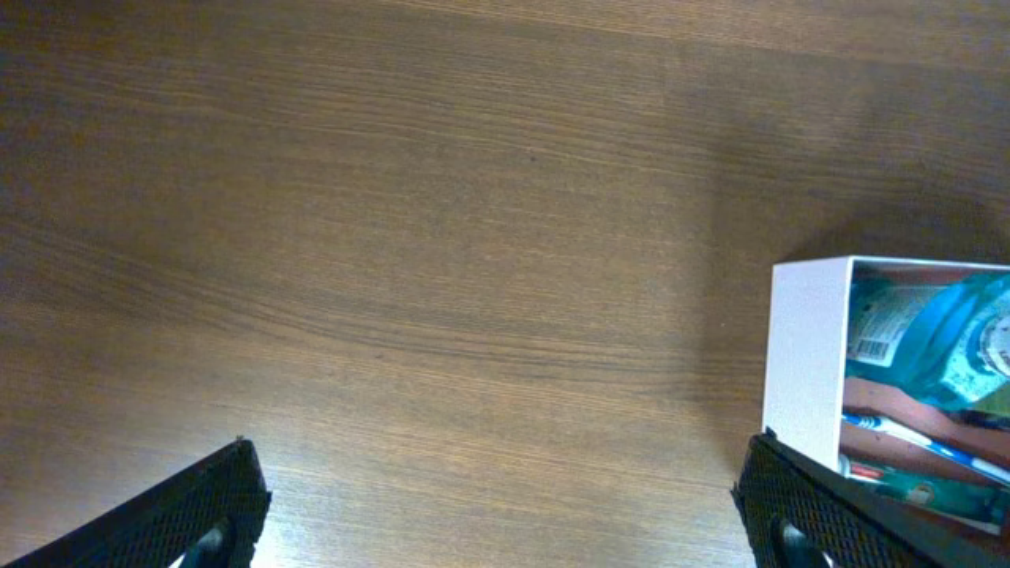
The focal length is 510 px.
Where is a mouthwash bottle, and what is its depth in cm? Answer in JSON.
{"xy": [927, 330], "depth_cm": 27.3}
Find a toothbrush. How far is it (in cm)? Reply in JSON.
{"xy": [881, 425], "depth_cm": 37.4}
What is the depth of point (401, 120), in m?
0.40
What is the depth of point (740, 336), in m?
0.39
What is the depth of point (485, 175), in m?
0.40
